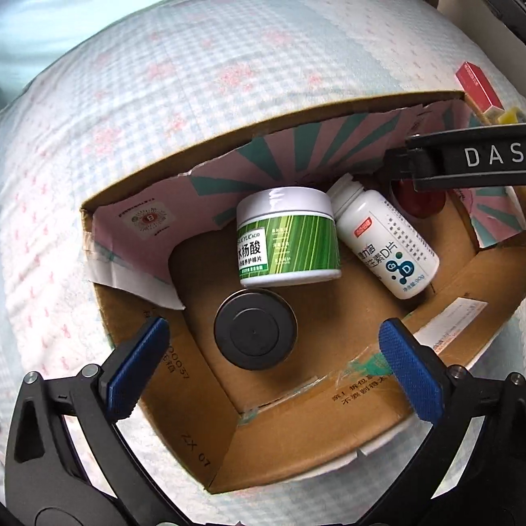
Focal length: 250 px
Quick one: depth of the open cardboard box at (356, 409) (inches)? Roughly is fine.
4 in from the camera.

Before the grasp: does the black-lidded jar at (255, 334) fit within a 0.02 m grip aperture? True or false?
false

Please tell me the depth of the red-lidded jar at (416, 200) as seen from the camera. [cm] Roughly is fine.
19 cm or so.

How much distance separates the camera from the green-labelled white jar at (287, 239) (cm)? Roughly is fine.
The depth is 14 cm.

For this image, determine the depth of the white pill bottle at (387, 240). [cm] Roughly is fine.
Approximately 16 cm.

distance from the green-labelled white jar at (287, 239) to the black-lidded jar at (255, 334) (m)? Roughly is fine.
0.06 m or so.

